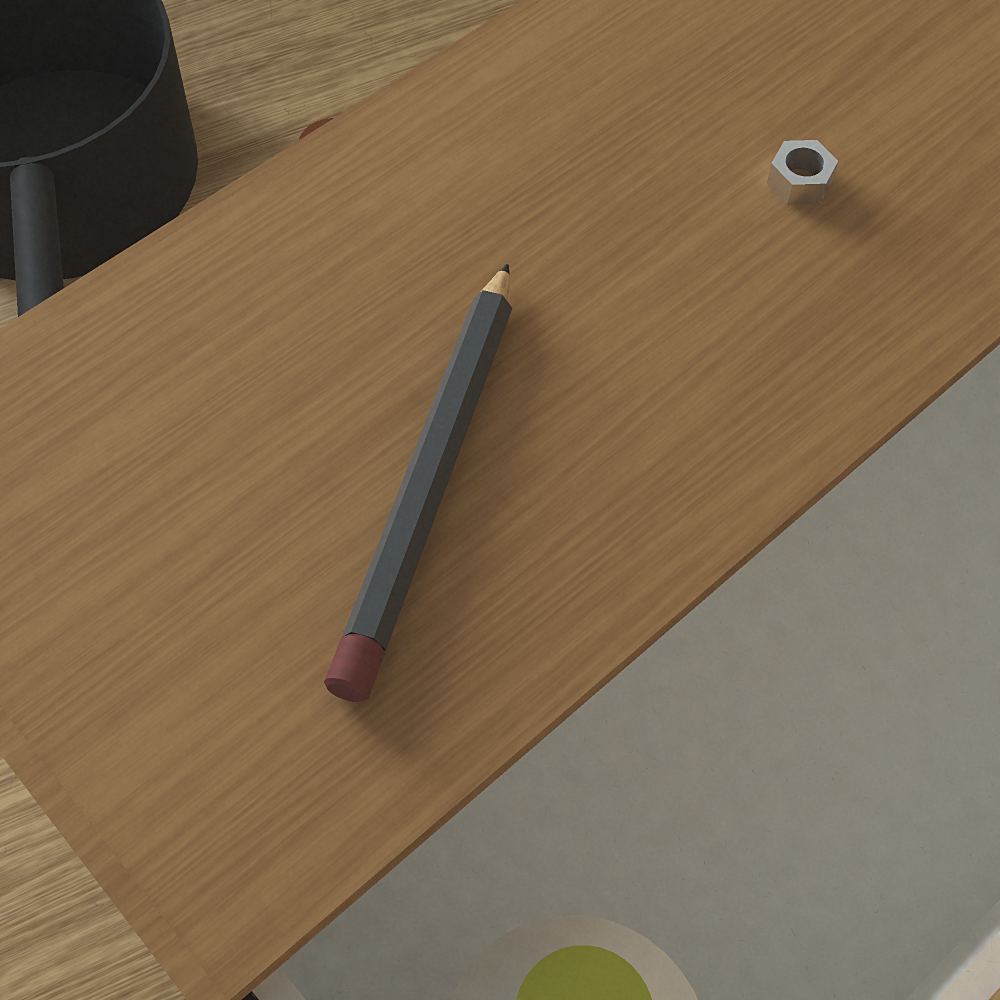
Estimate depth: the pencil at (x=419, y=496). I need it in centimetres. The pencil at (x=419, y=496) sits about 34.3 centimetres away.
the depth at the spot at pixel (x=411, y=772) in centimetres? Approximately 32.0 centimetres.
Guess how far the nut at (x=804, y=160) is from the lens. I need it in centimetres. I'd estimate 40.4 centimetres.
Which of these two is further from the camera: the spot at pixel (x=935, y=738), the spot at pixel (x=259, y=598)? The spot at pixel (x=935, y=738), I'd say.
distance from the nut at (x=804, y=160) to the pencil at (x=419, y=496) in centimetres? It's about 15.3 centimetres.
